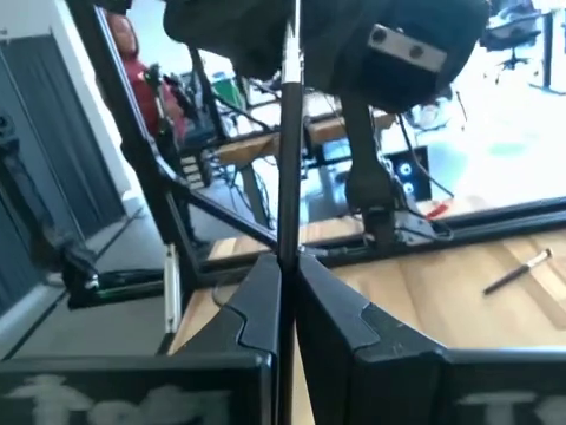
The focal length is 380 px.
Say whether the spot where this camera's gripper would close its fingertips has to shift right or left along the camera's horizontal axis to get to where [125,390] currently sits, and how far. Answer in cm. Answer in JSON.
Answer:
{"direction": "left", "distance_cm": 1.6}

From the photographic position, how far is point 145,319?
69.6cm

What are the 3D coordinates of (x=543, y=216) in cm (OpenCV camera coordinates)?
(42.5, 0.7, 65.6)

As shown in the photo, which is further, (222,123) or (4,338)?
(4,338)

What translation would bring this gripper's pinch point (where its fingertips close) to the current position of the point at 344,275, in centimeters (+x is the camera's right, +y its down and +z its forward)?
(10.1, 9.0, 55.3)

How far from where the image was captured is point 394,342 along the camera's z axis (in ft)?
0.205

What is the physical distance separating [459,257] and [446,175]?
7.977ft

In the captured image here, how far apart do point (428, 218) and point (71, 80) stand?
3.462 metres

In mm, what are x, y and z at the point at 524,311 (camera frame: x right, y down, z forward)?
(304, 124, 505)

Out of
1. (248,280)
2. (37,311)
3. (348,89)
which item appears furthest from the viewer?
(37,311)

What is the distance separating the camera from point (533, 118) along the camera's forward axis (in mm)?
3442

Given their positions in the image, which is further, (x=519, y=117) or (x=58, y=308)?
(x=519, y=117)

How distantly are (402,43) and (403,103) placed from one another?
2.7 cm

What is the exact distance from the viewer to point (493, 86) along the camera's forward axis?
449.6 centimetres

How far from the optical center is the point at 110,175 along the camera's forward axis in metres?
3.521

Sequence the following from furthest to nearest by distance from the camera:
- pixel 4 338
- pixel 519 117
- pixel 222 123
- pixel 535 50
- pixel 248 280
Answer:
pixel 535 50 → pixel 519 117 → pixel 4 338 → pixel 222 123 → pixel 248 280

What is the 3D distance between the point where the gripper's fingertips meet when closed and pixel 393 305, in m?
0.500

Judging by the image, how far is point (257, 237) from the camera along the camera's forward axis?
26.28 inches

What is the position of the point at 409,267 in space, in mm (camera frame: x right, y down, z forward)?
(204, 89, 638)

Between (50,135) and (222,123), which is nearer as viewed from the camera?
(222,123)

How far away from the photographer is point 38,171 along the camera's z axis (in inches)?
109.39

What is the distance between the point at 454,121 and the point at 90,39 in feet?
12.880

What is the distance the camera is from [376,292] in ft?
1.979

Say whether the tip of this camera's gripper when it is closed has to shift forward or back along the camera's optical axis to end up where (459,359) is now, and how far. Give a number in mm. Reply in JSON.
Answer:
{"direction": "back", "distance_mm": 72}

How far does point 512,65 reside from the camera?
14.239 feet

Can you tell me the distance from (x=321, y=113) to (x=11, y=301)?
2.331 m

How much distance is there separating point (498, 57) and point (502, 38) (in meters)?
0.202
